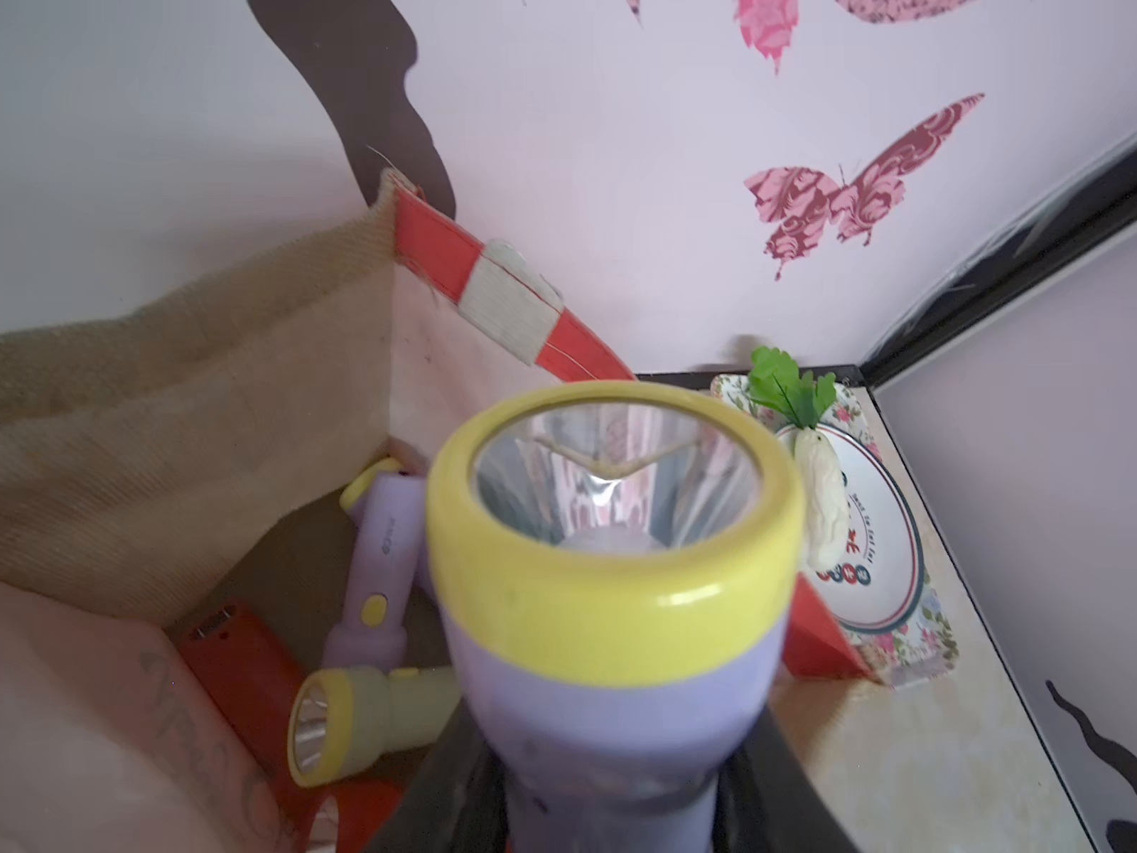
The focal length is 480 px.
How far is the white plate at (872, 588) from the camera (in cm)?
48.8
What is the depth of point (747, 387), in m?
0.531
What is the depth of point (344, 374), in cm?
22.5
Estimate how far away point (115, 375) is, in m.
0.137
